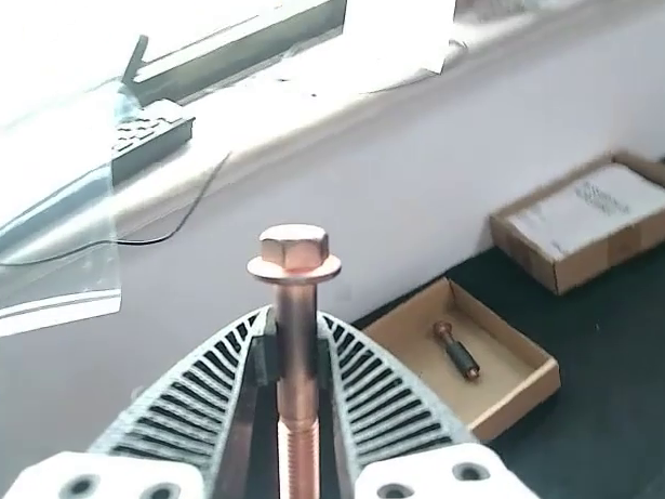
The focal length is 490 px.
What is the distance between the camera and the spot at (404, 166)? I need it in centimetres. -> I'd estimate 50 centimetres.
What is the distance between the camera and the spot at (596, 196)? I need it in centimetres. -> I'd estimate 59 centimetres.
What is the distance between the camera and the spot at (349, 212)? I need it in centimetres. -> I'd estimate 50 centimetres.
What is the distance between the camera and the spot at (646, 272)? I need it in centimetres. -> I'd estimate 56 centimetres.
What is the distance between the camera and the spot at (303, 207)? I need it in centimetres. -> I'd estimate 47 centimetres.
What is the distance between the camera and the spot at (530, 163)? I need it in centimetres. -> I'd estimate 58 centimetres.
